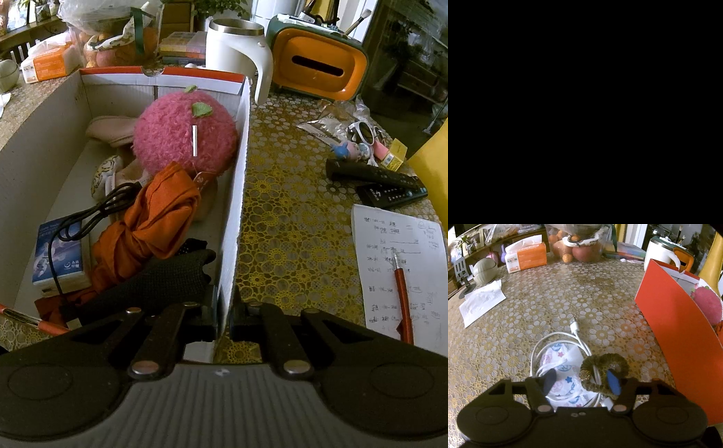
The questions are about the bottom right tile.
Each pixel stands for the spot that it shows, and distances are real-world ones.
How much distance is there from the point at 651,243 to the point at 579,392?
0.467m

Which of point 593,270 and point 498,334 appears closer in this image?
point 498,334

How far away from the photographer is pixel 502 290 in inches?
10.86

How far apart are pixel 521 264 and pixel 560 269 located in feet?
0.420

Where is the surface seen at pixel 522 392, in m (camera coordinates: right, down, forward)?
(-0.045, 0.038, 0.081)

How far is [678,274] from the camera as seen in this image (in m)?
0.199

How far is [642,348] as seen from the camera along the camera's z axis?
0.654 feet

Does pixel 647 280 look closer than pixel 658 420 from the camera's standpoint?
No

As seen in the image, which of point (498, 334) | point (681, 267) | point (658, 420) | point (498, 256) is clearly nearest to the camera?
point (658, 420)

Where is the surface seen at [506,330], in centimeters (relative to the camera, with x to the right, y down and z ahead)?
(-14.0, -2.0, 20.4)

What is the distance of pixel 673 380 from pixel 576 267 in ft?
1.253

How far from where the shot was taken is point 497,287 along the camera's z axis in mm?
265

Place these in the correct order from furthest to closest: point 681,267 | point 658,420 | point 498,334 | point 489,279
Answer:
point 681,267 → point 489,279 → point 498,334 → point 658,420

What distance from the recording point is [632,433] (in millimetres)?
41

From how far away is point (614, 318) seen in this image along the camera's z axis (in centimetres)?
23.3

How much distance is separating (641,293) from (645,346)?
0.112 m

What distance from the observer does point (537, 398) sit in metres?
0.066

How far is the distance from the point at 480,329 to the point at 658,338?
350mm

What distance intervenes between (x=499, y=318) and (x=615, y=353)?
0.754 ft

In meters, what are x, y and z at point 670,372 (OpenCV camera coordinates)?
(0.147, 0.053, 0.176)

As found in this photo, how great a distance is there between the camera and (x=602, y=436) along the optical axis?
0.136 ft

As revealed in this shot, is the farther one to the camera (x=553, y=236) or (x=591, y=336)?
(x=553, y=236)

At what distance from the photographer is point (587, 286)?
0.287 m
